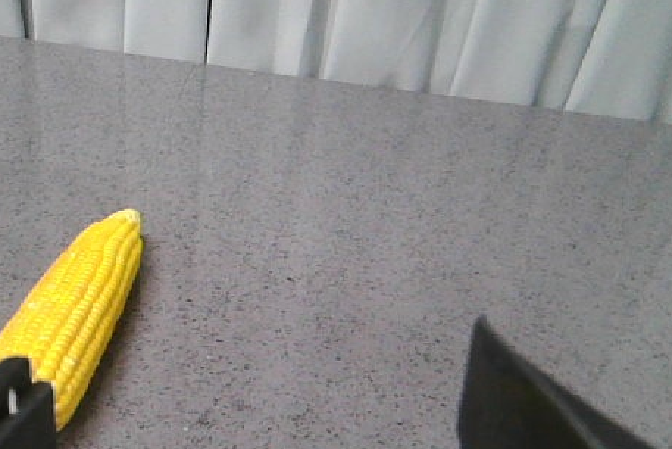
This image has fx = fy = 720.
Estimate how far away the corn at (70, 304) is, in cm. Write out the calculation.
True size ~ 4.7 cm
Opposite edges: (37, 283), (112, 330)
Size in pixels = sqrt((112 - 37)**2 + (330 - 283)**2) = 89 px
Depth = focal length * true size / size in pixels = 720 * 4.7 / 89 = 38.0 cm
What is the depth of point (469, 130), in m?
0.71
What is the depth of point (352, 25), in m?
0.75
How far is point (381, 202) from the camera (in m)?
0.58
